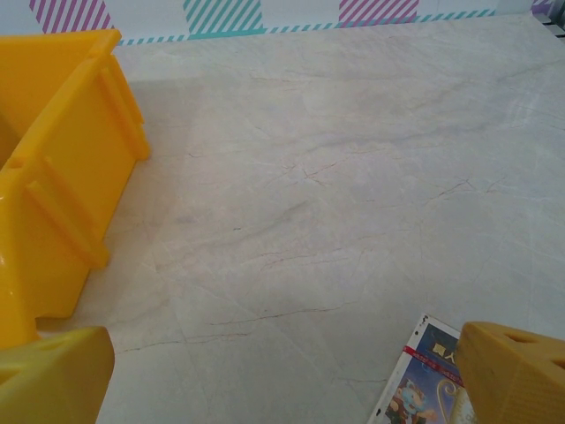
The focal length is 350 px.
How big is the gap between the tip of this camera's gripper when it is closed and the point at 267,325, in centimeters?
7.6

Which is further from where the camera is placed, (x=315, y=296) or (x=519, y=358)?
(x=315, y=296)

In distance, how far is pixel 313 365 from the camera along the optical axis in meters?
0.153

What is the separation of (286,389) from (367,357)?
0.125 ft

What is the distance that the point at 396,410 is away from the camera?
12.3cm

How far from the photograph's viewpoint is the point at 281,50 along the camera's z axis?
34.4cm

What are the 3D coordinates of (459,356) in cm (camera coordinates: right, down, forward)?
(4.9, 3.9, 9.4)

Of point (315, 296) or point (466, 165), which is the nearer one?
point (315, 296)

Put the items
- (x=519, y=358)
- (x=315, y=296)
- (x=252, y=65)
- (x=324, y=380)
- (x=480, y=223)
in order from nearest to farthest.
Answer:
1. (x=519, y=358)
2. (x=324, y=380)
3. (x=315, y=296)
4. (x=480, y=223)
5. (x=252, y=65)

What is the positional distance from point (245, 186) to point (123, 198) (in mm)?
82

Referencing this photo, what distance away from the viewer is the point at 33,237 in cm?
14.3

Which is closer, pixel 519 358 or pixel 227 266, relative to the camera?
pixel 519 358

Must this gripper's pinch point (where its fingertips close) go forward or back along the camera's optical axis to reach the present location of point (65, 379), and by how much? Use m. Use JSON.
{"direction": "back", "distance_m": 0.018}

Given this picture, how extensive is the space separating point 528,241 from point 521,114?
12.1cm

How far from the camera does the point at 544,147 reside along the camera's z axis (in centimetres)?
22.9

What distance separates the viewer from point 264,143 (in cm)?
25.4

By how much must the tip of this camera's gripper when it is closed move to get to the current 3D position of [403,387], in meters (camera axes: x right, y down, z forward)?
(0.045, 0.030, 0.035)

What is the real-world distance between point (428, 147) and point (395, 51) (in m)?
0.140

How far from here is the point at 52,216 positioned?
0.497 ft

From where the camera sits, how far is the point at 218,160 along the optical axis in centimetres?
24.6

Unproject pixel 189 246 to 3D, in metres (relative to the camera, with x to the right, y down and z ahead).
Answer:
(-0.051, 0.019, 0.200)

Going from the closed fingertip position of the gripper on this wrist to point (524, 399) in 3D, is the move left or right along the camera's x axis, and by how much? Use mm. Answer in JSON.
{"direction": "right", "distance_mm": 48}

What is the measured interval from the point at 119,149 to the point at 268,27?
0.889 feet

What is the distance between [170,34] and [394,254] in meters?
0.379

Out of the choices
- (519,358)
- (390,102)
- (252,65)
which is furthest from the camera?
(252,65)

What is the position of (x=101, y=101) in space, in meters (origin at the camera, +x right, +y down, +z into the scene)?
(-0.101, -0.064, 0.196)

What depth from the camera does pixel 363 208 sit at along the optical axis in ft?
0.682
